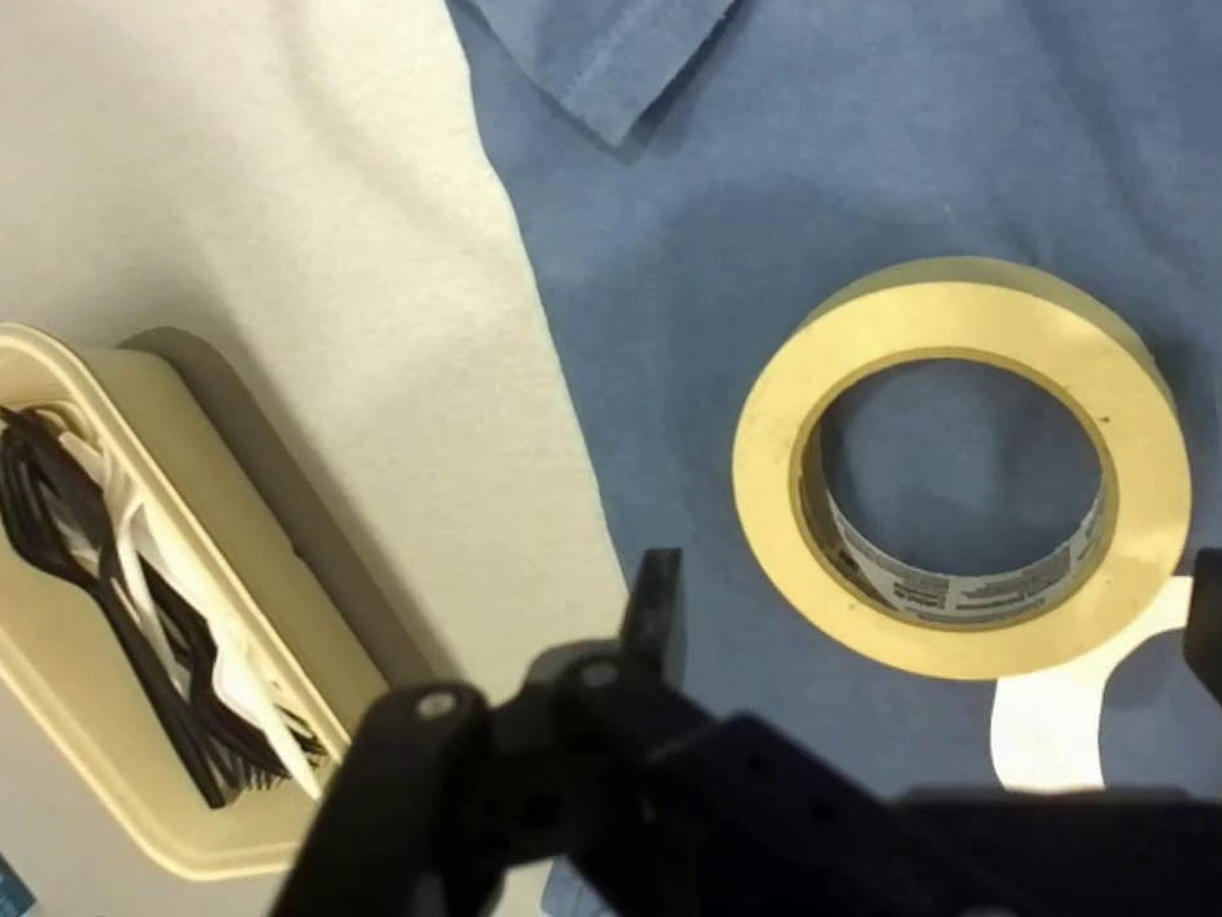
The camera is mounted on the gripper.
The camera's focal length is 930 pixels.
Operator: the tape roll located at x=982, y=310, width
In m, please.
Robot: 0.114 m
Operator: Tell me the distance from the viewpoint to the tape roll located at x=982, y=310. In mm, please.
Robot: 205 mm
